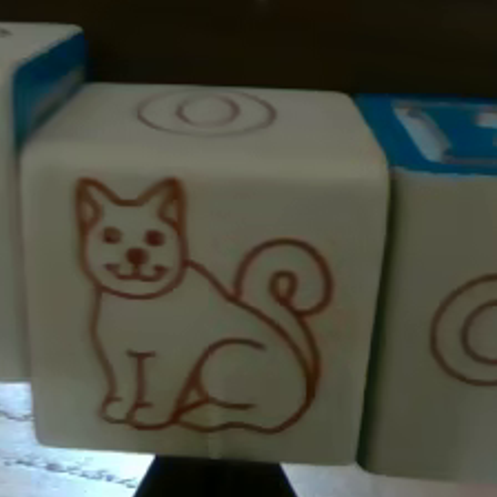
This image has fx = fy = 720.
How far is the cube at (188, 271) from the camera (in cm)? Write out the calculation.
Actual size: about 2.8 cm
Endpoints: (27, 265), (375, 279)
Size in the image = sqrt((375 - 27)^2 + (279 - 265)^2) = 348 px
Depth = focal length * actual size / size in the image = 720 * 2.8 / 348 = 5.8 cm
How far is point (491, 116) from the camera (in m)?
0.074
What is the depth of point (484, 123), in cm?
7.2
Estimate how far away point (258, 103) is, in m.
0.073
